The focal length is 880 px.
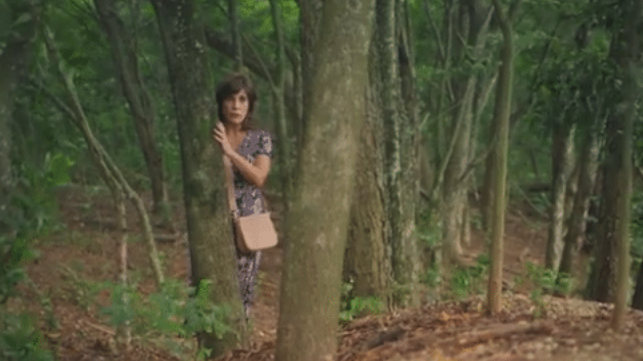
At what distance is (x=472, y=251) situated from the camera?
45.9 ft

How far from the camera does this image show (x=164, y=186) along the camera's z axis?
1301 centimetres

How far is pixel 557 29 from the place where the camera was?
10.6 m

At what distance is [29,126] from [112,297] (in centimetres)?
103

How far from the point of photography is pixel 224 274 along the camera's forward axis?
5439 mm

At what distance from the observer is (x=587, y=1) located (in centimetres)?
754

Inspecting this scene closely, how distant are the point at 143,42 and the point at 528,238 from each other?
26.9 feet

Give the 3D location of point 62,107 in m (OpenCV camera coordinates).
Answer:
(-1.97, -0.55, 6.67)

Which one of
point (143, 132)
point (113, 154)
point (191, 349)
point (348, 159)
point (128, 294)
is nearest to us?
point (348, 159)

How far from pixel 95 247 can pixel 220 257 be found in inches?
273

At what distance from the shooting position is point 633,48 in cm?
410

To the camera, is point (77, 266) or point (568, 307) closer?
point (568, 307)

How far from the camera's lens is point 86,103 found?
1318 cm

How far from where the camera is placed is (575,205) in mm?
11424

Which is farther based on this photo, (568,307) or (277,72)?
(277,72)

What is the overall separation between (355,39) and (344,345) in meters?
1.77

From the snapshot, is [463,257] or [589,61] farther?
[463,257]

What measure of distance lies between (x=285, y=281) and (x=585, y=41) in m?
6.88

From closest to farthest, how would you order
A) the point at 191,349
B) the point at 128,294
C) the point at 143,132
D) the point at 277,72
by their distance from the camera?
1. the point at 128,294
2. the point at 191,349
3. the point at 277,72
4. the point at 143,132

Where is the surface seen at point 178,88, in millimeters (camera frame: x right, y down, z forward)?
(-857, -549, 5258)

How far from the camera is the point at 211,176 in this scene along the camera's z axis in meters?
5.27

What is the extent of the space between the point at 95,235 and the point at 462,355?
920 cm

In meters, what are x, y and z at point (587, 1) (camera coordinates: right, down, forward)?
(2.34, -1.59, 7.76)
